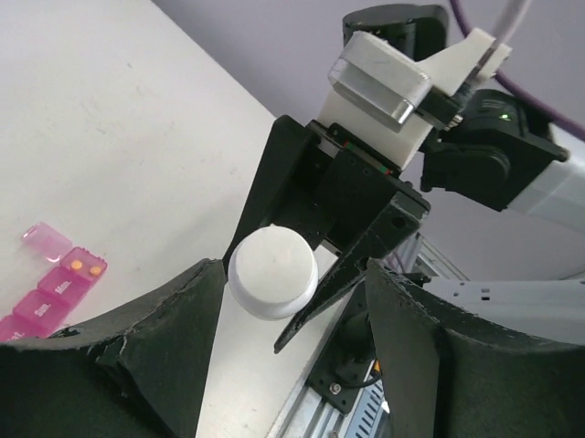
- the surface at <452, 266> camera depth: 73.1 centimeters
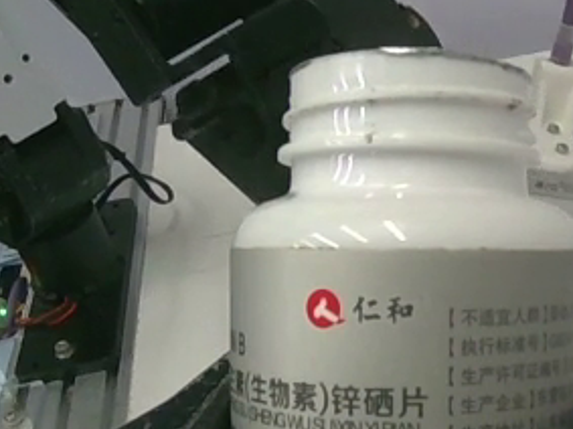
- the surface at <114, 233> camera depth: 67.0 centimeters
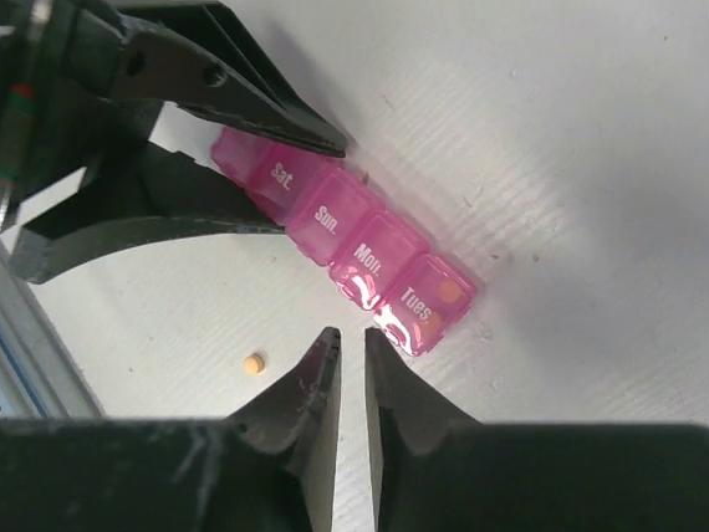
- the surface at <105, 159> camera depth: 19.0 centimeters
